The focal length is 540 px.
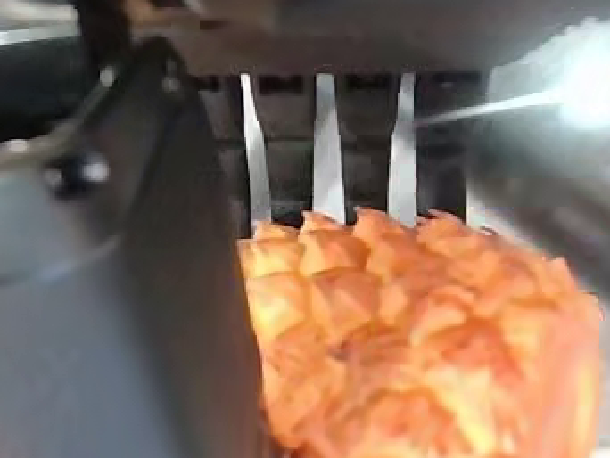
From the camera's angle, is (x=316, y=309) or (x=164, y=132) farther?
(x=316, y=309)

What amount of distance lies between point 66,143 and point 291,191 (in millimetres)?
118

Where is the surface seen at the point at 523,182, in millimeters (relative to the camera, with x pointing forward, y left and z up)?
(211, -86, 18)

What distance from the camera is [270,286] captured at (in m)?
0.118

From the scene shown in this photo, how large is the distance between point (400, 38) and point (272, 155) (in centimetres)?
7.0

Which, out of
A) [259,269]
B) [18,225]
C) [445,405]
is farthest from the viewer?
[259,269]

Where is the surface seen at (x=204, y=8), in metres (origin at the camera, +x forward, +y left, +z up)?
(0.058, 0.011, 0.024)

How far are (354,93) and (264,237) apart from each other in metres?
0.043

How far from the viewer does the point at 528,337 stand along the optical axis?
99 millimetres

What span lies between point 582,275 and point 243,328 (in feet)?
0.614

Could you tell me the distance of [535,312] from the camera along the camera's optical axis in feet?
0.336

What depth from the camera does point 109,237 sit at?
0.045 metres

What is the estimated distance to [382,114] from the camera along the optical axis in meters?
0.138

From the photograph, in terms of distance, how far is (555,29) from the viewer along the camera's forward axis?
0.064 metres

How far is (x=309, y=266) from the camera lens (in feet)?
0.406

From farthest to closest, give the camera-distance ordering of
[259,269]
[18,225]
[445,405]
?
[259,269] > [445,405] > [18,225]

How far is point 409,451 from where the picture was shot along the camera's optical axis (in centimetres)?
9.0

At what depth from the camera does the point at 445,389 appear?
9.4 centimetres

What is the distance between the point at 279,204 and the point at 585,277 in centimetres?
13.1

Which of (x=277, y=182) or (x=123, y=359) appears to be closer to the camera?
(x=123, y=359)

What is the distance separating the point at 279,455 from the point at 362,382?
19 millimetres

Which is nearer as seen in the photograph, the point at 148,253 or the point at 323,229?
the point at 148,253

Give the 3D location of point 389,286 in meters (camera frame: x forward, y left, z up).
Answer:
(0.112, -0.018, -0.012)
